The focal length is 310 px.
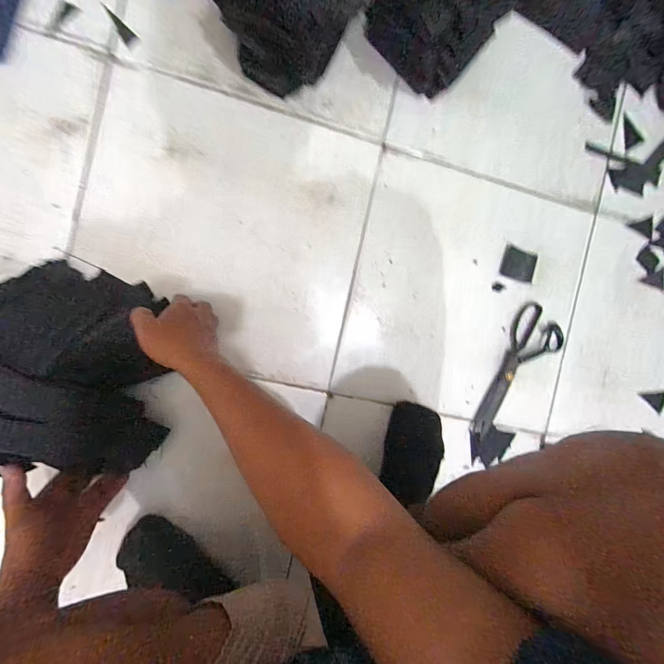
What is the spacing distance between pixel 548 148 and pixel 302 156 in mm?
410

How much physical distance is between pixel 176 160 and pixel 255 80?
164 mm

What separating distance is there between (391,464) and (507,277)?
35.8 centimetres

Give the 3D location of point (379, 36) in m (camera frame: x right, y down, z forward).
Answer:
(0.069, -0.425, 0.452)

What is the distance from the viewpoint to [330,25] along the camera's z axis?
44.1cm

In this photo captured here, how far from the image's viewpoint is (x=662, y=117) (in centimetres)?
53.5

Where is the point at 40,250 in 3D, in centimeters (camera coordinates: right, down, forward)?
(-39.2, -11.0, 42.1)

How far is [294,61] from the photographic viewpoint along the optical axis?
450mm

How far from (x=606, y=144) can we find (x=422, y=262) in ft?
1.258

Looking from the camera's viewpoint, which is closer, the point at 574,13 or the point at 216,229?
the point at 216,229

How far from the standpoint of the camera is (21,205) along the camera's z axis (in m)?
0.419

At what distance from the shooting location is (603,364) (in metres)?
0.560

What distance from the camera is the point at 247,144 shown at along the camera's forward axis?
18.02 inches

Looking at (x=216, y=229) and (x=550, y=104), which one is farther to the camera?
(x=550, y=104)

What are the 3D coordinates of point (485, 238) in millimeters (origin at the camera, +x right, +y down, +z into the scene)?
(250, -152, 510)

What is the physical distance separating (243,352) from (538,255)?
1.653ft

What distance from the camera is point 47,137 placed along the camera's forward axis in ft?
1.370

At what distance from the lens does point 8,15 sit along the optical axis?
401 mm

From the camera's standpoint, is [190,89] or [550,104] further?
[550,104]

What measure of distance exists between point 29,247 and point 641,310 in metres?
0.977

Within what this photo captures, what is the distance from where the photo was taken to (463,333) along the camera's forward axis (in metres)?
0.517
